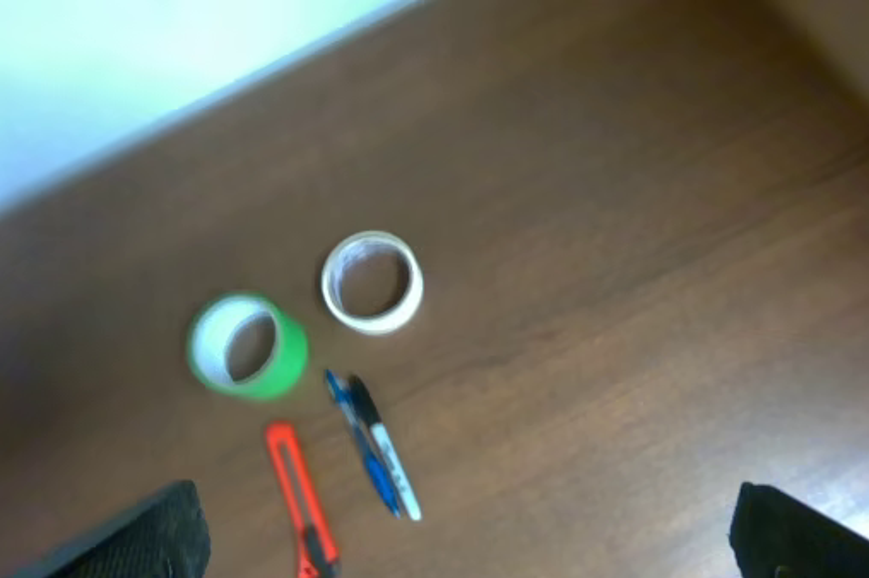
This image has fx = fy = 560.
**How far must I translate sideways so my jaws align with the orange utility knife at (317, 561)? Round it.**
About 0.13 m to the left, I think.

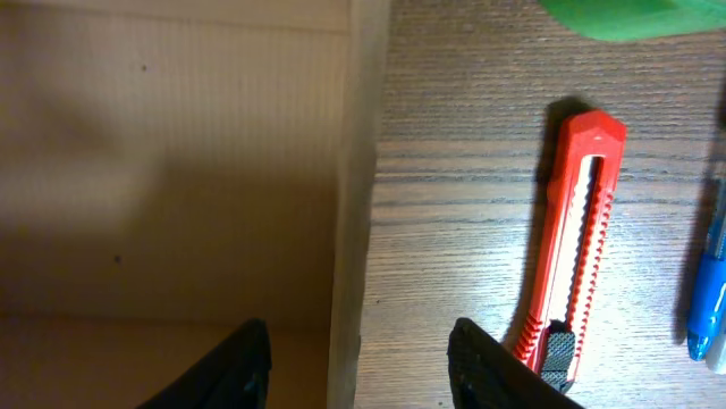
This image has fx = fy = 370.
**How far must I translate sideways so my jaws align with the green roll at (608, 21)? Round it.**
About 0.09 m to the right, I think.

